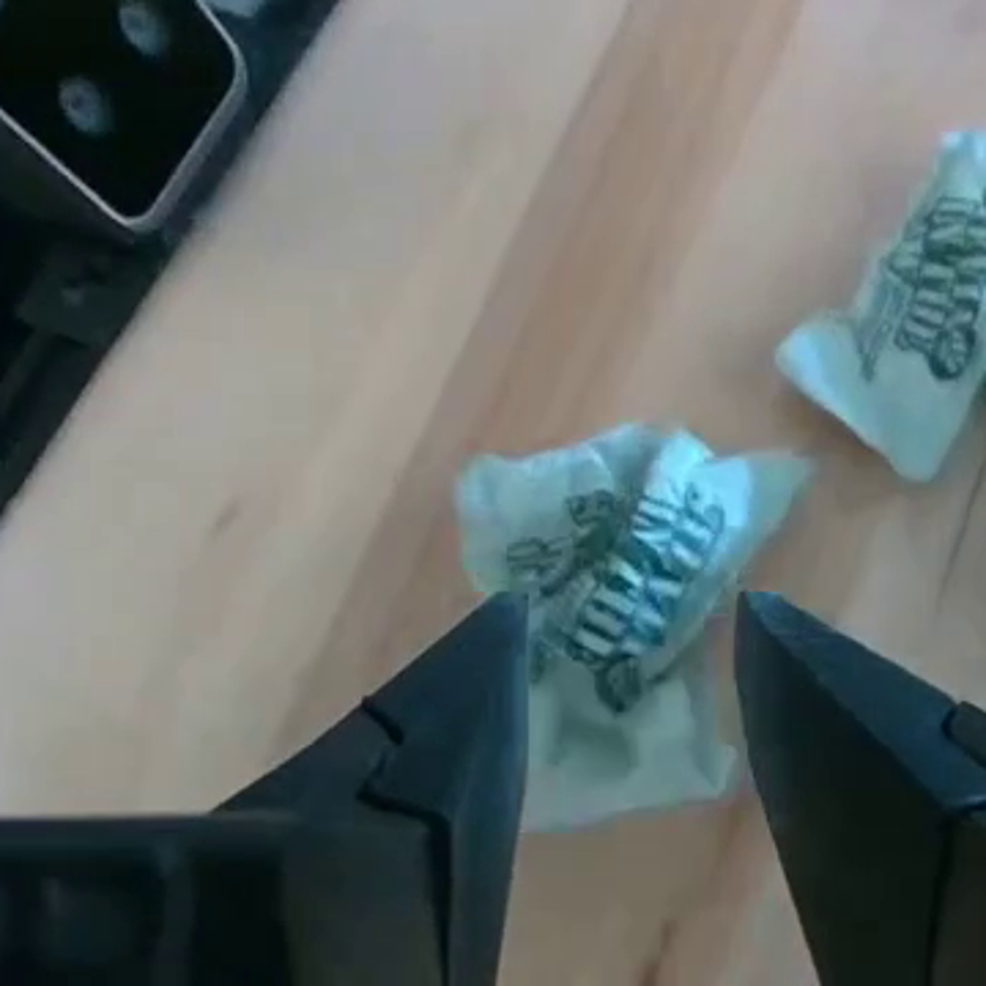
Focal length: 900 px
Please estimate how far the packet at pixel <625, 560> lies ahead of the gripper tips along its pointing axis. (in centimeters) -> 0.7 centimeters.
